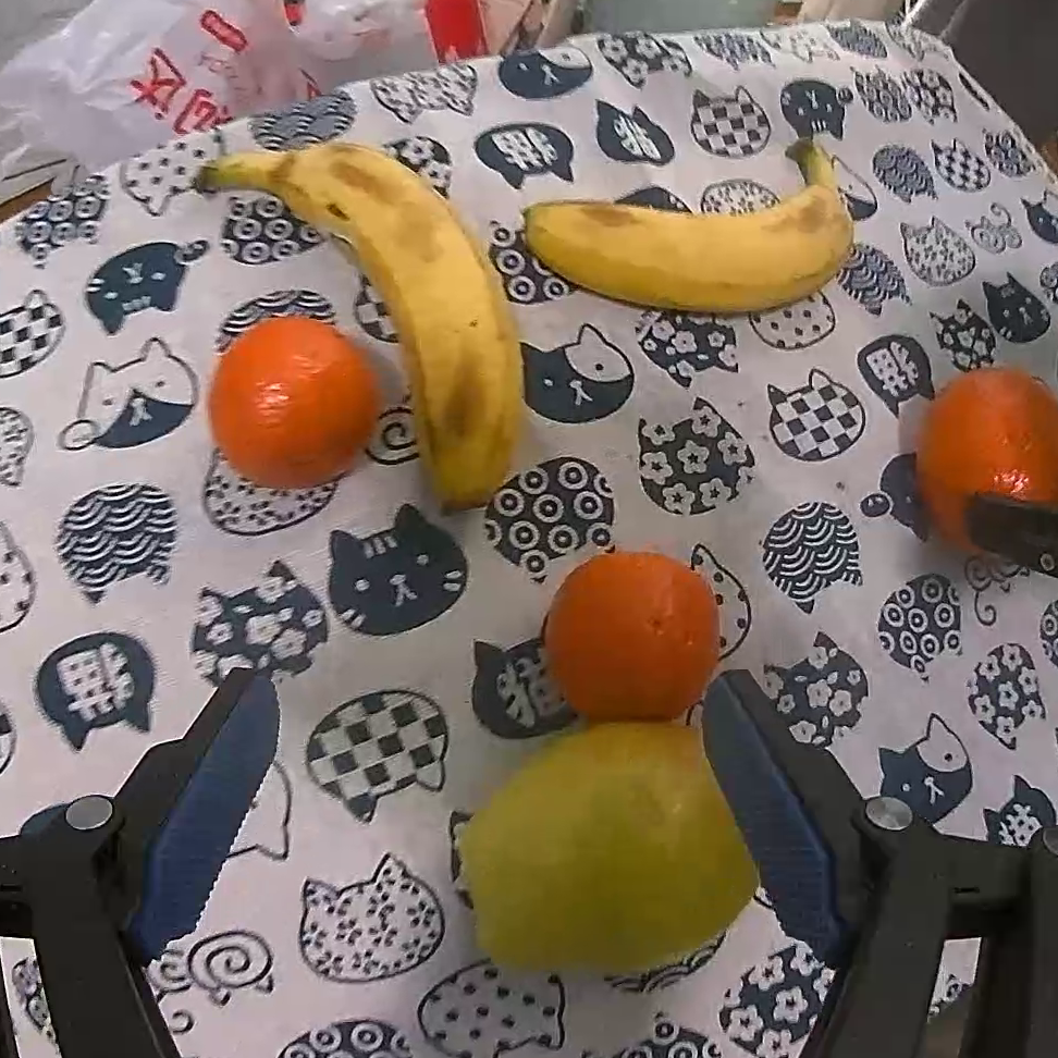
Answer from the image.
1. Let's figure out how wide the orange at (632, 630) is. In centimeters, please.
~4.5 cm
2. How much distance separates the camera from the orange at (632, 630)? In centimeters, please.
~15.9 cm
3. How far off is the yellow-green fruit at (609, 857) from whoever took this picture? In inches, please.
~4.9 in
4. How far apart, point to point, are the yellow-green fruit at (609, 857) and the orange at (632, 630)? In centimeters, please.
~5.6 cm
